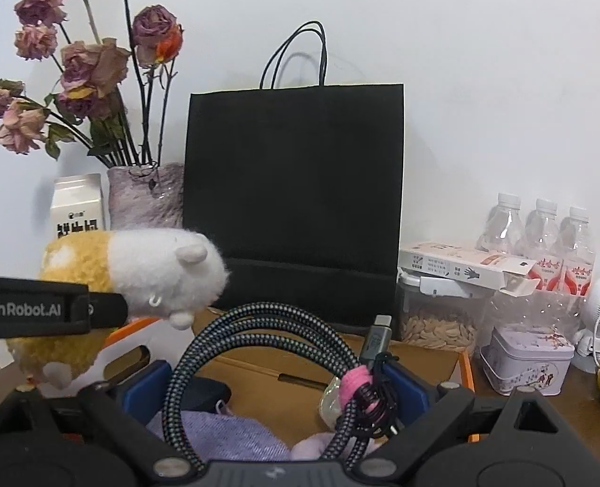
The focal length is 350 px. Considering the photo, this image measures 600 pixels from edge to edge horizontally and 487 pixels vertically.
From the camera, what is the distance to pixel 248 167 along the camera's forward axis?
385mm

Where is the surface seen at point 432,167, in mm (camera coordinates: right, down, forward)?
(181, -107, 448)

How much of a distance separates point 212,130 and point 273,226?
0.441 ft

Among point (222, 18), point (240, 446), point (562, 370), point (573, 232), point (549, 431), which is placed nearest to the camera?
point (549, 431)

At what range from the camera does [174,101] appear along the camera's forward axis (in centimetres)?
50.3

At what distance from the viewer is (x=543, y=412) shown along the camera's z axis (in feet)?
0.218

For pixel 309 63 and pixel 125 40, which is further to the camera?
pixel 125 40

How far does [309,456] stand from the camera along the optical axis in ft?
0.639

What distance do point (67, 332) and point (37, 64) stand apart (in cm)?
79.7

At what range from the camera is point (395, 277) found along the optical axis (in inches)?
14.13

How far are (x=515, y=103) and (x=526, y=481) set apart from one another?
0.512m

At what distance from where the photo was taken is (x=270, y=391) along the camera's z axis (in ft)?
1.150

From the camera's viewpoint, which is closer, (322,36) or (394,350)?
(394,350)

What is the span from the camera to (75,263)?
0.166 m

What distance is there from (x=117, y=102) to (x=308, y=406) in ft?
1.325

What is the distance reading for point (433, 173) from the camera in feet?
1.473

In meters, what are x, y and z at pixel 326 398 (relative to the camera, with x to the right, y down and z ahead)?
(0.024, 0.131, 0.277)

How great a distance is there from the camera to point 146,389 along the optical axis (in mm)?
103

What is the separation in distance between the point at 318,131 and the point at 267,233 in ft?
0.411

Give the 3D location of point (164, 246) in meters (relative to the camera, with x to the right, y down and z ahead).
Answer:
(-0.074, 0.001, 0.182)

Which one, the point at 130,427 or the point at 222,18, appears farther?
the point at 222,18

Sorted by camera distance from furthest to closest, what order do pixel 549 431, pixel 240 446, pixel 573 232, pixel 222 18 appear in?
pixel 222 18, pixel 573 232, pixel 240 446, pixel 549 431
